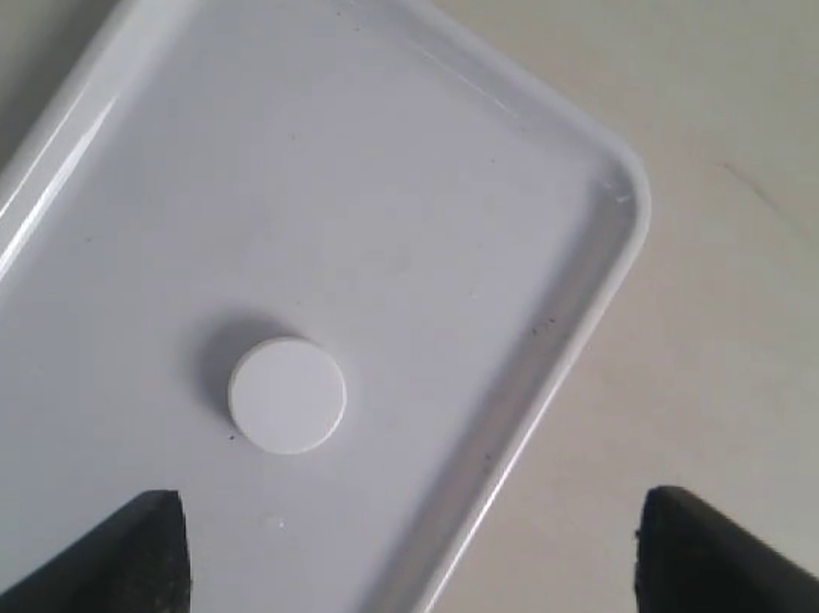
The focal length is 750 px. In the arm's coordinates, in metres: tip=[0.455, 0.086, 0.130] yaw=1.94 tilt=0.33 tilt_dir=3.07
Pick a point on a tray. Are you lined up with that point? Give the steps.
Tray: pixel (337, 174)
Spot straight below the gripper: (344, 407)
Error right in the image ≈ -0.004 m
Error up in the image ≈ 0.082 m
Image right, in the arm's axes = (cos(yaw), sin(yaw)) = (cos(1.94), sin(1.94)) = (-0.361, 0.933)
Image up, in the arm's axes = (-sin(yaw), cos(yaw)) = (-0.933, -0.361)
Move = error right * image right + error up * image up = -0.004 * (-0.361, 0.933) + 0.082 * (-0.933, -0.361) = (-0.075, -0.033) m
Goal = tip + move = (0.455, 0.086) + (-0.075, -0.033) = (0.380, 0.053) m
Distance to move = sqrt((-0.075)^2 + (-0.033)^2) = 0.082 m
Lined up (within 0.02 m)? 0.082 >= 0.02, so no
